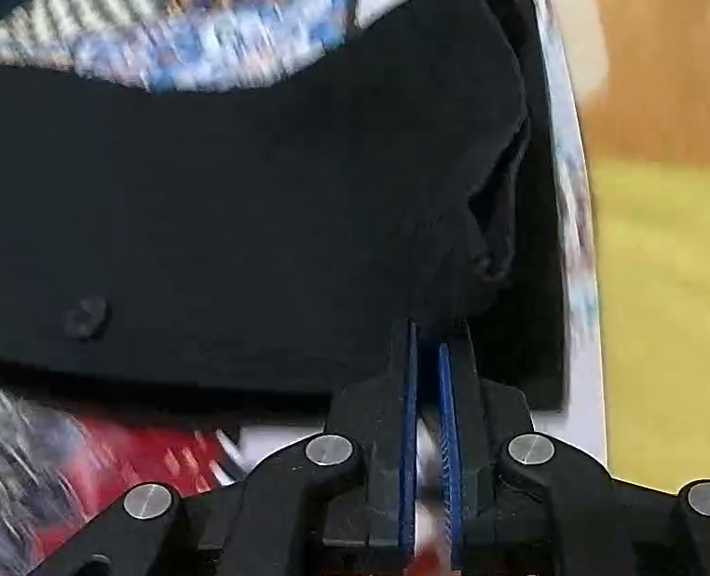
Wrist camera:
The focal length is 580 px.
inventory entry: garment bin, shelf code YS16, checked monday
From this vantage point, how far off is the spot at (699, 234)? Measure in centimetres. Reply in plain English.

Roughly 17.3 centimeters.

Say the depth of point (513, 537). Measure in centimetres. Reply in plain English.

7.2 centimeters from the camera.

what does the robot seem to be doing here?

it looks like it's handling or folding a piece of dark fabric, maybe clothing.

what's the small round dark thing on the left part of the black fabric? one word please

button

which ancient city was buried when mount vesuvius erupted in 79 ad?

pompeii was buried by the eruption, along with nearby herculaneum.

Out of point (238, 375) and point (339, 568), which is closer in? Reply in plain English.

Point (339, 568) is the nearer one.

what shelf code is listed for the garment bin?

shelf code YS16

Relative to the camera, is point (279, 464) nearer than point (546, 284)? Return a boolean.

true

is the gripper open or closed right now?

it's almost closed, with just a narrow gap between the jaws.

